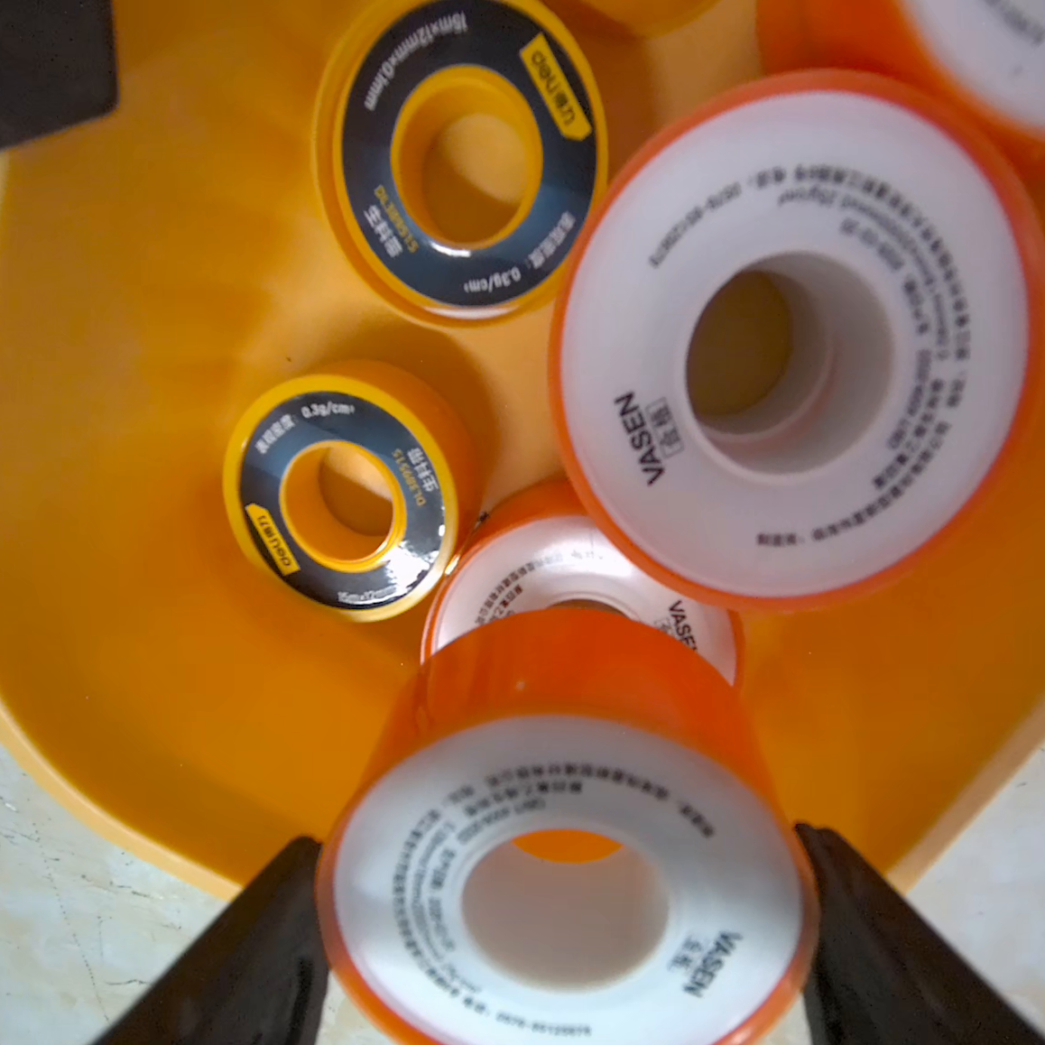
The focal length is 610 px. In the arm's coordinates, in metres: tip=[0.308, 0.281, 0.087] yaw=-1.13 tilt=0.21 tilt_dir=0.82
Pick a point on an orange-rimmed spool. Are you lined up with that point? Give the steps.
Orange-rimmed spool: at (625, 964)
Going straight down, the gripper lands at: (566, 872)
Offset right in the image ≈ 0.009 m
Offset up in the image ≈ -0.002 m
Image right, in the arm's axes = (cos(yaw), sin(yaw)) = (cos(-1.13), sin(-1.13)) = (0.427, -0.904)
Image up, in the arm's axes = (-sin(yaw), cos(yaw)) = (0.904, 0.427)
Move = offset right * image right + offset up * image up = 0.009 * (0.427, -0.904) + (-0.002) * (0.904, 0.427) = (0.002, -0.009) m
New position = tip + move = (0.308, 0.281) + (0.002, -0.009) = (0.310, 0.272) m
Length of the move = sqrt(0.002^2 + (-0.009)^2) = 0.009 m
Lined up (within 0.02 m)? 0.009 < 0.02, so yes
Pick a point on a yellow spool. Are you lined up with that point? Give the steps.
Yellow spool: at (356, 426)
Going straight down, the gripper lands at: (566, 872)
Offset right in the image ≈ -0.051 m
Offset up in the image ≈ 0.058 m
Image right, in the arm's axes = (cos(yaw), sin(yaw)) = (cos(-1.13), sin(-1.13)) = (0.427, -0.904)
Image up, in the arm's axes = (-sin(yaw), cos(yaw)) = (0.904, 0.427)
Move = offset right * image right + offset up * image up = -0.051 * (0.427, -0.904) + 0.058 * (0.904, 0.427) = (0.031, 0.071) m
New position = tip + move = (0.308, 0.281) + (0.031, 0.071) = (0.339, 0.352) m
Length of the move = sqrt(0.031^2 + 0.071^2) = 0.077 m
Lined up (within 0.02 m)? 0.077 >= 0.02, so no
